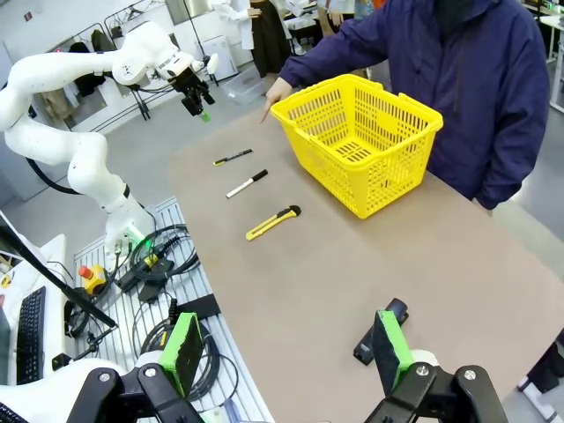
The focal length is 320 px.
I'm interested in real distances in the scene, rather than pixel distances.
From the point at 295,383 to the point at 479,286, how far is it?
36.8 cm

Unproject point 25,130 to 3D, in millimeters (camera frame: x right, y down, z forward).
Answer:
(-638, -232, 625)

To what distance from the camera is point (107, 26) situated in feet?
9.72

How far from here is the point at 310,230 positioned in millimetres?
729

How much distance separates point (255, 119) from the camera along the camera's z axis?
118.8 cm

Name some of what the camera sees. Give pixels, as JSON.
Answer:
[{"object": "stapler", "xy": [364, 349]}]

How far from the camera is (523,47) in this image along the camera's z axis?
388mm

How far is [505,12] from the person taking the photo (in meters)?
0.38

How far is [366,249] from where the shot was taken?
0.64 metres

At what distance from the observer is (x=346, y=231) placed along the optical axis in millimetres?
687

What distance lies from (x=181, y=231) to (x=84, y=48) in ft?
11.14

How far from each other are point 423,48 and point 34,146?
3.132 ft

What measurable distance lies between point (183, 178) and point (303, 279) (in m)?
0.66

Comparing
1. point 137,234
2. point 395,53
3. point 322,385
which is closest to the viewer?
point 322,385

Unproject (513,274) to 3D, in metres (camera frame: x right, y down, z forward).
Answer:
(0.432, 0.096, 0.463)

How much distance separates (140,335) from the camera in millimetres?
722

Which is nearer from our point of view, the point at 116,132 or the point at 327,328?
the point at 327,328

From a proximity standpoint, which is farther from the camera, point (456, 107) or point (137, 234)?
point (137, 234)
